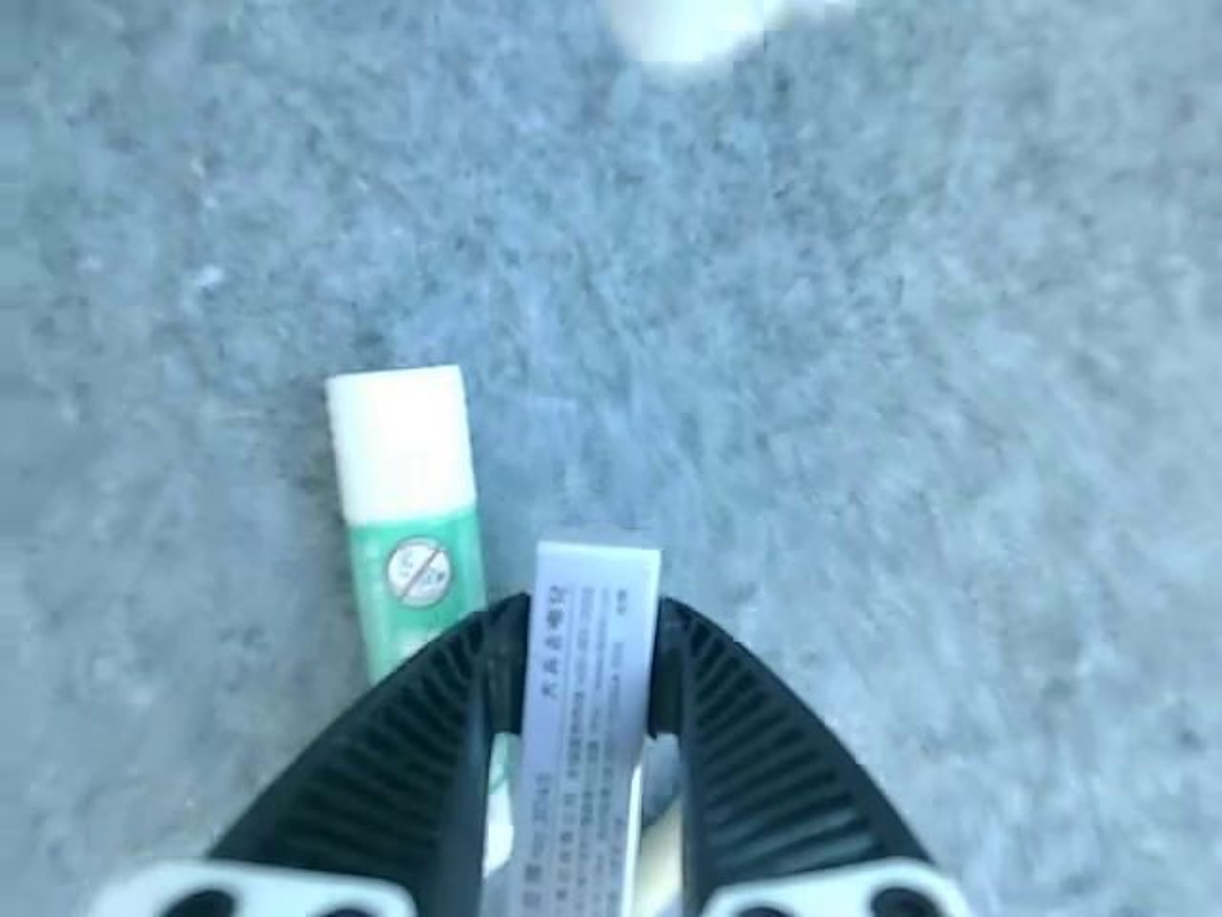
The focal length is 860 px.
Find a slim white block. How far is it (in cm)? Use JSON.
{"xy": [592, 747], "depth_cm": 11.5}
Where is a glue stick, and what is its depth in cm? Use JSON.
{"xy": [405, 507], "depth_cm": 12.6}
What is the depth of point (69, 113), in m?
0.132
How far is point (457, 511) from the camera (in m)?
0.131
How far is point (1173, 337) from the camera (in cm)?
14.2
